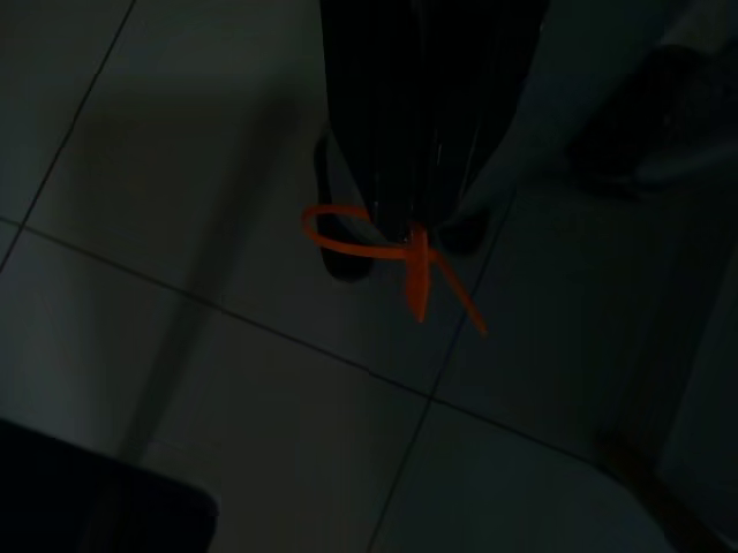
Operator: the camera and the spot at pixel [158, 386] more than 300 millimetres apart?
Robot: yes
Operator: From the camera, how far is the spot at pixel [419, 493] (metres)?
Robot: It's 0.634 metres away.
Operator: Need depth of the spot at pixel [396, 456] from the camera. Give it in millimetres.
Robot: 640 millimetres from the camera.
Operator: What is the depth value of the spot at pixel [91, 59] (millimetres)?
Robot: The depth is 700 millimetres.
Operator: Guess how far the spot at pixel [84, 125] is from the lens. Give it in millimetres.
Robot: It's about 700 millimetres away.
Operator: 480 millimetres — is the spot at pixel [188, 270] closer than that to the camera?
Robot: no
